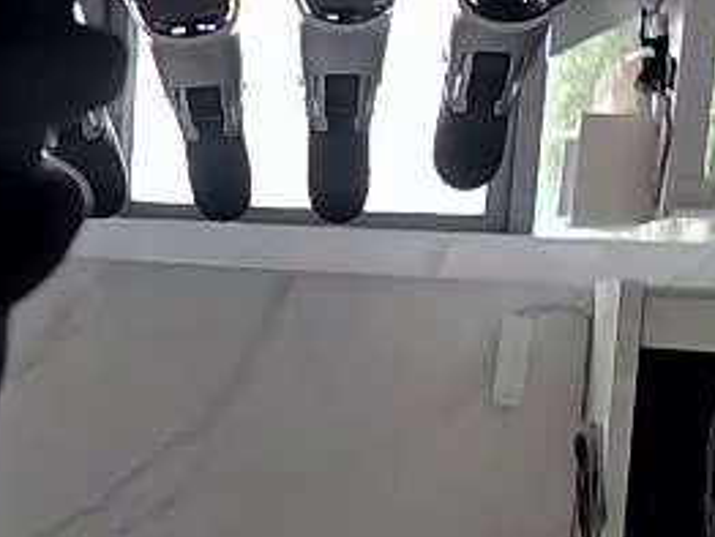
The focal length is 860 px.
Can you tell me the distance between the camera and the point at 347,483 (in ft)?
5.656

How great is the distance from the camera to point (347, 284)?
68.60 inches

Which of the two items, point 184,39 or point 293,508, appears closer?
point 184,39

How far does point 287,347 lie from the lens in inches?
68.37

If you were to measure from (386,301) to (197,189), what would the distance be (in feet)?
5.125

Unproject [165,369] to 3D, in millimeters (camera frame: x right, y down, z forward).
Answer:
(-395, 208, 1739)

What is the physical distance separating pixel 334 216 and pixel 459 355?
158.3 centimetres

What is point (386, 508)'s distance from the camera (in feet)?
5.656

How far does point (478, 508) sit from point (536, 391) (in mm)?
262

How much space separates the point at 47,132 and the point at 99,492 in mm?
1798

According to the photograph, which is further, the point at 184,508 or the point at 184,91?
the point at 184,508

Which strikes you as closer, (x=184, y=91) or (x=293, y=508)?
(x=184, y=91)

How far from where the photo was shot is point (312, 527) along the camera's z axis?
1.718 metres

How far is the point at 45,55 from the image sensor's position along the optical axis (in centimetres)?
6.2

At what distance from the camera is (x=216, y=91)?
0.528 feet

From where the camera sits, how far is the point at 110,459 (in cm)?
173.0

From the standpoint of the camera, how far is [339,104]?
0.162 m

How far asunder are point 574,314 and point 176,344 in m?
0.806

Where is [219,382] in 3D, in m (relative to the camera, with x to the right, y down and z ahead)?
(-0.282, 0.234, 1.734)

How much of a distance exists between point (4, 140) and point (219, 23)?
0.294ft

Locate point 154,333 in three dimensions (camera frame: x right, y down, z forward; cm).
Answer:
(-41.9, 13.5, 174.4)
